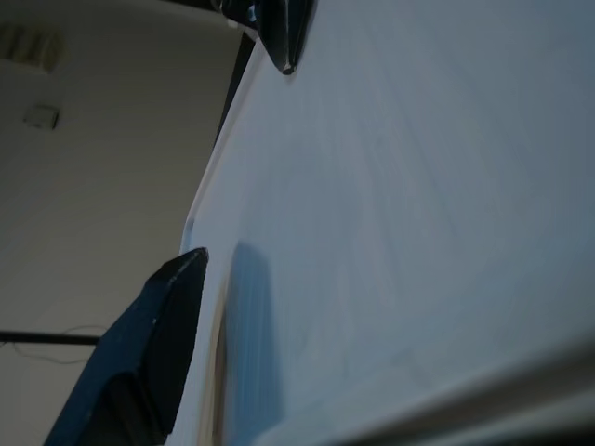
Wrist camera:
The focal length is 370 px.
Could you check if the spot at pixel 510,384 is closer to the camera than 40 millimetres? no
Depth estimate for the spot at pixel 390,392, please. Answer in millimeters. 76 millimetres
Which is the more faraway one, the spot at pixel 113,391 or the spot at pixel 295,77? the spot at pixel 295,77
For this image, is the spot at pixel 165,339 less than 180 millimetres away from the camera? yes
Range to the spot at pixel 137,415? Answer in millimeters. 70 millimetres
